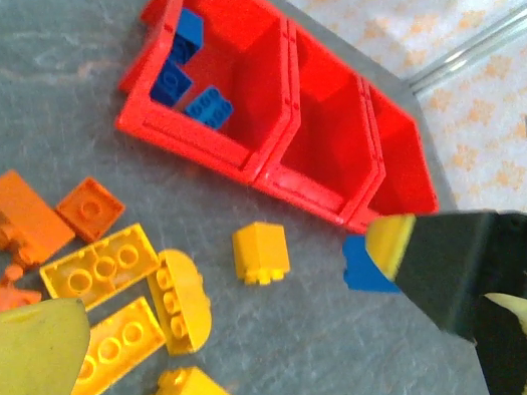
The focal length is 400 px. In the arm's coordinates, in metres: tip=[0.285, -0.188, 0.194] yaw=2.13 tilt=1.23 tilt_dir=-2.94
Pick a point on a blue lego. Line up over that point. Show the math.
Blue lego: at (210, 108)
Spot straight below the gripper: (35, 388)
Offset right in the picture: about 0.064 m
Offset up in the picture: about 0.223 m
Picture right, in the arm's axes = (cos(yaw), sin(yaw)) = (cos(2.13), sin(2.13)) = (-0.531, 0.848)
Picture up, in the arm's axes = (-sin(yaw), cos(yaw)) = (-0.848, -0.531)
Move = offset right * picture right + offset up * picture up = 0.064 * (-0.531, 0.848) + 0.223 * (-0.848, -0.531) = (-0.223, -0.064) m
Goal = tip + move = (0.285, -0.188) + (-0.223, -0.064) = (0.062, -0.252) m
Length of the move = sqrt((-0.223)^2 + (-0.064)^2) = 0.232 m
Lined up before moving (within 0.02 m)? 0.232 >= 0.02, so no
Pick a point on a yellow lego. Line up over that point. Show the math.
Yellow lego: at (95, 272)
Spot straight below the gripper: (35, 388)
Offset right in the picture: about 0.007 m
Offset up in the picture: about 0.059 m
Picture right, in the arm's axes = (cos(yaw), sin(yaw)) = (cos(2.13), sin(2.13)) = (-0.531, 0.848)
Picture up, in the arm's axes = (-sin(yaw), cos(yaw)) = (-0.848, -0.531)
Move = offset right * picture right + offset up * picture up = 0.007 * (-0.531, 0.848) + 0.059 * (-0.848, -0.531) = (-0.054, -0.025) m
Goal = tip + move = (0.285, -0.188) + (-0.054, -0.025) = (0.231, -0.213) m
Length of the move = sqrt((-0.054)^2 + (-0.025)^2) = 0.060 m
Lined up before moving (within 0.02 m)? 0.060 >= 0.02, so no
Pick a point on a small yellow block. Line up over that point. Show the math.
Small yellow block: at (183, 305)
Spot straight below the gripper: (35, 388)
Offset right in the picture: about 0.061 m
Offset up in the picture: about 0.048 m
Picture right, in the arm's axes = (cos(yaw), sin(yaw)) = (cos(2.13), sin(2.13)) = (-0.531, 0.848)
Picture up, in the arm's axes = (-sin(yaw), cos(yaw)) = (-0.848, -0.531)
Move = offset right * picture right + offset up * picture up = 0.061 * (-0.531, 0.848) + 0.048 * (-0.848, -0.531) = (-0.073, 0.026) m
Goal = tip + move = (0.285, -0.188) + (-0.073, 0.026) = (0.212, -0.162) m
Length of the move = sqrt((-0.073)^2 + 0.026^2) = 0.077 m
Lined up before moving (within 0.02 m)? 0.077 >= 0.02, so no
